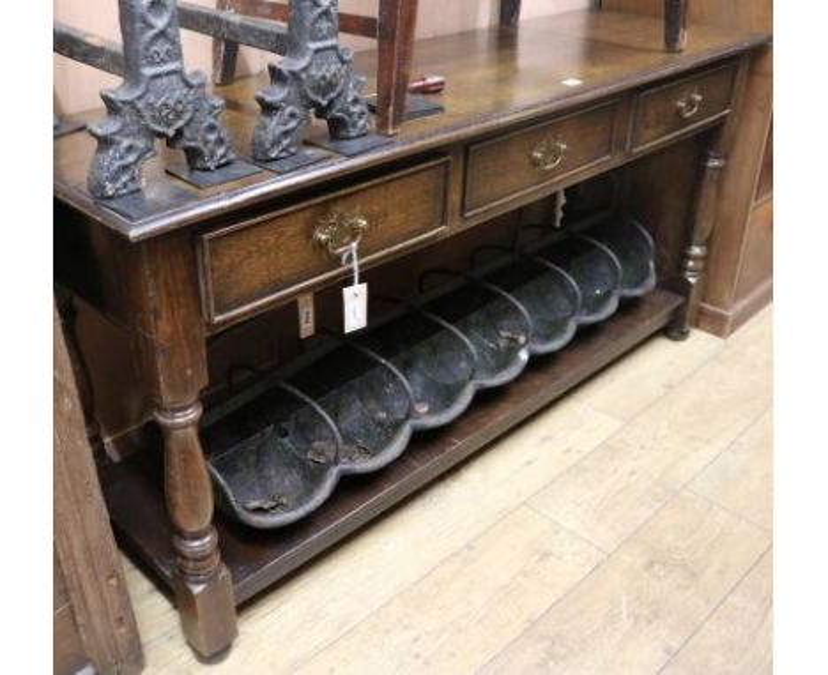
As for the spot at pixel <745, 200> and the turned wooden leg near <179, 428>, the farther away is the spot at pixel <745, 200>.
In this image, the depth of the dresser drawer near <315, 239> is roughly 2.06 m.
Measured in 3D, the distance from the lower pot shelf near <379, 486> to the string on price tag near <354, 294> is 0.48 m.
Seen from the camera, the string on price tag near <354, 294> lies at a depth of 2.16 m.
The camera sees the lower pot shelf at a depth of 2.48 m.
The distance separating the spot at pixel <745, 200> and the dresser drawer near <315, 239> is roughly 1.46 m.
